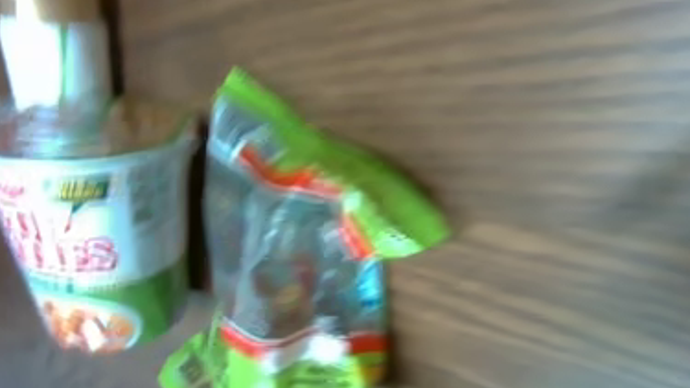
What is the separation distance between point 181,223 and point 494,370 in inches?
6.88

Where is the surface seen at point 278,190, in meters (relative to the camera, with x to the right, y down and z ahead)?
(-0.025, -0.001, 0.241)

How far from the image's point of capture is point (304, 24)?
26.8 centimetres

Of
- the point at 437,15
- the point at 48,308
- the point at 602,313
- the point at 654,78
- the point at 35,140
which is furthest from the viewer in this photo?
the point at 48,308

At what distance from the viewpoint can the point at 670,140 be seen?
0.578 ft

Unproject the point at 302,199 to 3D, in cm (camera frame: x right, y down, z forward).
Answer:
(-1.5, 0.2, 23.6)

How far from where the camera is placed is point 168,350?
38.8 centimetres

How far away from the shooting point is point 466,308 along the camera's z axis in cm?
23.7

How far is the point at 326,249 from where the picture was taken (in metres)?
0.24

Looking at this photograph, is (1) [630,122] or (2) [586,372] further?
(2) [586,372]

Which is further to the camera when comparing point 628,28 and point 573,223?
point 573,223

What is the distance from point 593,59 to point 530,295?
8.8 cm

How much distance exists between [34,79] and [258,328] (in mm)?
190

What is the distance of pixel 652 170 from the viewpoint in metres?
0.18

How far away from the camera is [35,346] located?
51.5 cm

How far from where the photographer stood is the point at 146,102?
0.34 metres

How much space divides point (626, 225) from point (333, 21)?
14.4 centimetres

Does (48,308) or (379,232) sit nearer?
(379,232)

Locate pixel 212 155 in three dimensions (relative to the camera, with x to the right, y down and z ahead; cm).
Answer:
(-5.7, -1.6, 27.7)

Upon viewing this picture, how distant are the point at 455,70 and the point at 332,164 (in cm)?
6.0

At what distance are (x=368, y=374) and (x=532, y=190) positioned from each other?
105mm

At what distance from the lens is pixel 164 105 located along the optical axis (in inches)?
13.24

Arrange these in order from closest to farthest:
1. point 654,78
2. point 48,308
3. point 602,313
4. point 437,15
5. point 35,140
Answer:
point 654,78 → point 602,313 → point 437,15 → point 35,140 → point 48,308
